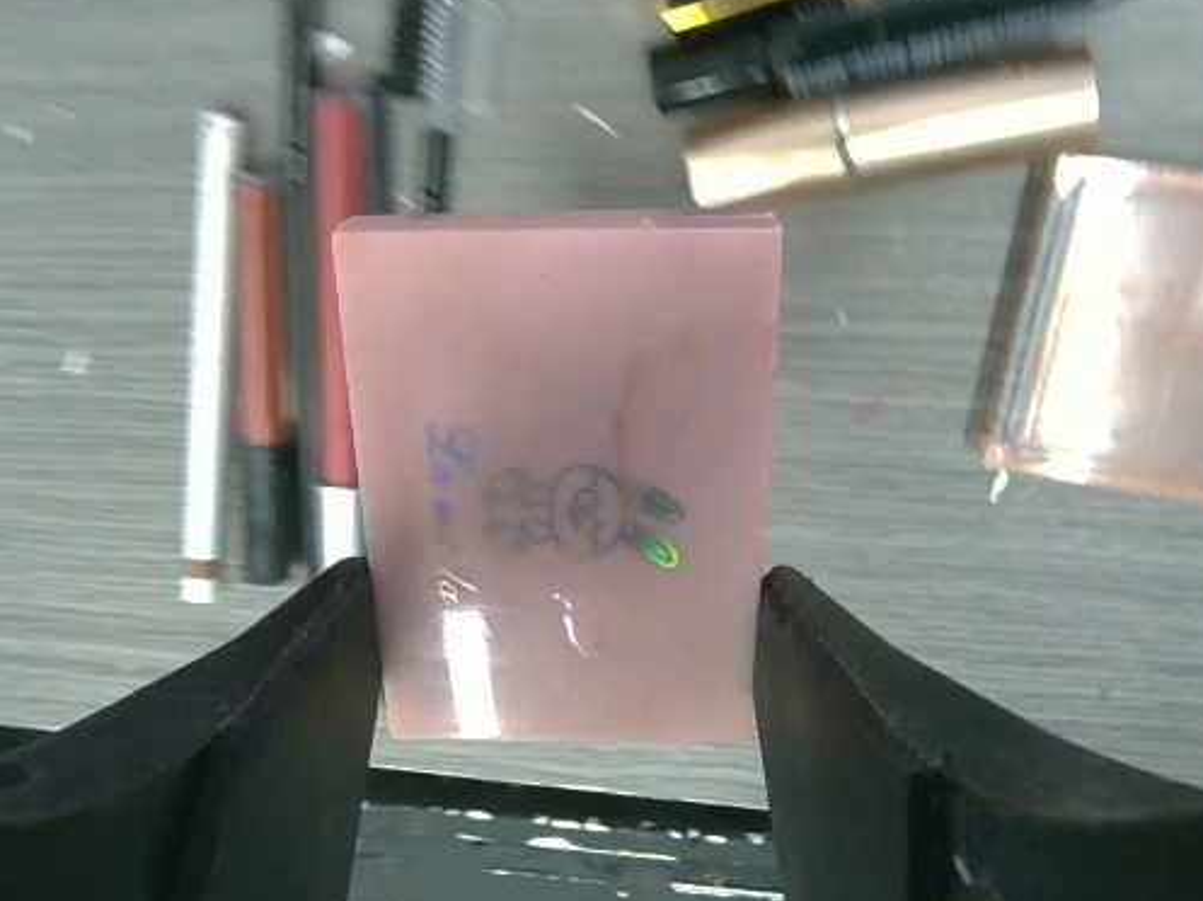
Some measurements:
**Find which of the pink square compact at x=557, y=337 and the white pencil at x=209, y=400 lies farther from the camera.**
The white pencil, by depth.

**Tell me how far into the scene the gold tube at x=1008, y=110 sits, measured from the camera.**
That's 20.0 centimeters.

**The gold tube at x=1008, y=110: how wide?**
Approximately 1.7 centimeters.

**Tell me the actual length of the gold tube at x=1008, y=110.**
close to 7.9 centimeters

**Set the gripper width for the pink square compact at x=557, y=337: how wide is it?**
It measures about 5.1 centimeters.

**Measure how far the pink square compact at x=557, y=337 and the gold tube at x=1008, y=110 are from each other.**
Estimated: 12.5 centimeters.

